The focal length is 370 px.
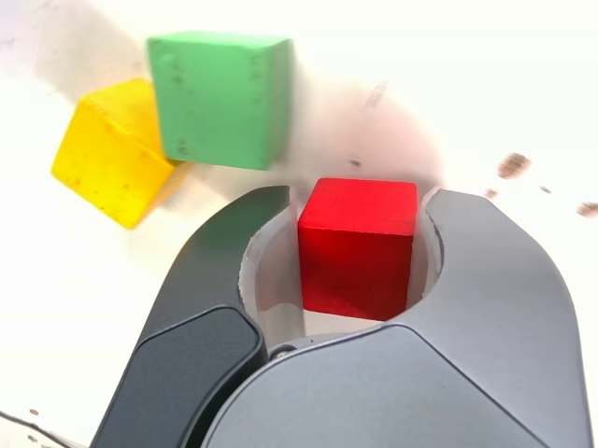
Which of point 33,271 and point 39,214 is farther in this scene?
point 33,271

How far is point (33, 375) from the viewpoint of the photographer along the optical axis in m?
0.312

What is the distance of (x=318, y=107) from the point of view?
6.04 inches

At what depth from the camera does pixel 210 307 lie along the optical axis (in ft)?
0.248

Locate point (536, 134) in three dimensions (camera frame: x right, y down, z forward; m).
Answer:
(0.096, -0.036, 0.144)

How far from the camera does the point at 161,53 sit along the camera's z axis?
11.4cm

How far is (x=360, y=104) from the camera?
0.150 metres

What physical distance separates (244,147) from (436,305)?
3.33 inches

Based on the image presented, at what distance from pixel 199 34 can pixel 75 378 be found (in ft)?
0.988

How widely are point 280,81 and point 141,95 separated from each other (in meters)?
0.061

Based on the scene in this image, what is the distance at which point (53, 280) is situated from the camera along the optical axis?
0.793 feet

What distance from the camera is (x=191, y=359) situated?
0.216 ft

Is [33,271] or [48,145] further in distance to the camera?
[33,271]

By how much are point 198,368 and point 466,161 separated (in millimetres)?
138

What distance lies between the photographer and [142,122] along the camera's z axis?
139 mm

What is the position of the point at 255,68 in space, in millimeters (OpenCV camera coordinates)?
(-12, -48, 112)

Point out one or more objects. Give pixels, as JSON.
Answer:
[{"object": "red cube", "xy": [357, 245]}]

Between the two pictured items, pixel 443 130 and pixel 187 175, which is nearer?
pixel 443 130
